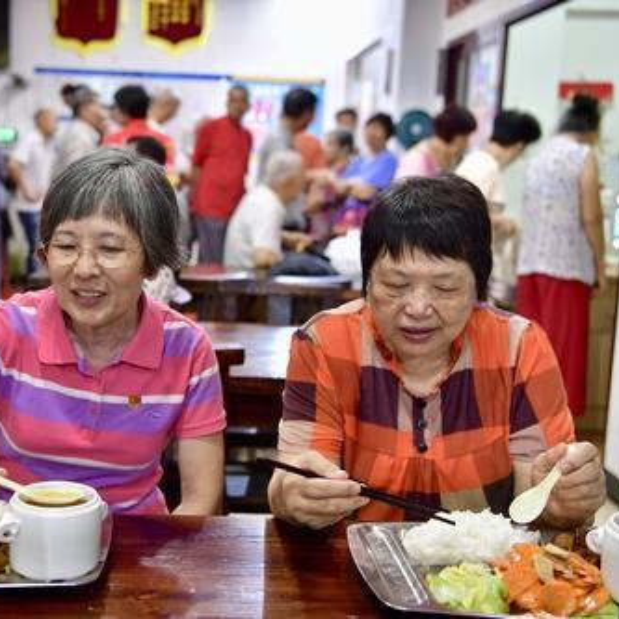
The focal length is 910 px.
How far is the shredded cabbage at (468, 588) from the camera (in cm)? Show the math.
Edges: (428, 587), (503, 587)
Actual size ≈ 8.8 cm
Apparent size = 503 - 428 = 75 px
Distance from the camera = focal length · actual size / apparent size = 910 · 8.8 / 75 = 106.8 cm
